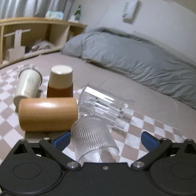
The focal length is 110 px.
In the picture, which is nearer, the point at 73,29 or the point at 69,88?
the point at 69,88

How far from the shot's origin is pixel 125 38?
0.970m

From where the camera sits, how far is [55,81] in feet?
0.811

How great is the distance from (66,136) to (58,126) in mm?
91

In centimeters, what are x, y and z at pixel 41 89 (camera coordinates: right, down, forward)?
(-19.1, -3.1, 34.2)

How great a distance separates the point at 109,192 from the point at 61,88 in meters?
0.247

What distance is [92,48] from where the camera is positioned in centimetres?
86.2

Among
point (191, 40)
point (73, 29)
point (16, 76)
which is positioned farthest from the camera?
point (73, 29)

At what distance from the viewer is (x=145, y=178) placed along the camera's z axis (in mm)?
41

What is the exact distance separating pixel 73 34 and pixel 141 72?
933mm

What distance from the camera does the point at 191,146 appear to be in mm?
62

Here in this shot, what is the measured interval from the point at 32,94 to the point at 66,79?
0.319ft

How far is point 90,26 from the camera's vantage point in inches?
45.58

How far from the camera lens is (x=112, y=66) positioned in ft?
2.805

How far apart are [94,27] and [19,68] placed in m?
1.029

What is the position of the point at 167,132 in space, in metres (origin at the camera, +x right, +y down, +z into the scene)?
(0.219, 0.108, 0.294)

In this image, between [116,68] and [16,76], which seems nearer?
[16,76]

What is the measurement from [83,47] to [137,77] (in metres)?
0.506

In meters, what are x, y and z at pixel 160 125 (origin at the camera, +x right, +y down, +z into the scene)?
(0.204, 0.089, 0.320)

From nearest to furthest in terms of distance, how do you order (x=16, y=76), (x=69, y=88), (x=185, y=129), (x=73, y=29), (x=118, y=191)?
(x=118, y=191) → (x=69, y=88) → (x=16, y=76) → (x=185, y=129) → (x=73, y=29)

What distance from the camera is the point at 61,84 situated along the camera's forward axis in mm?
253

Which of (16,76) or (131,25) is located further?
(131,25)

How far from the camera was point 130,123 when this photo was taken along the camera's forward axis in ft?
1.002
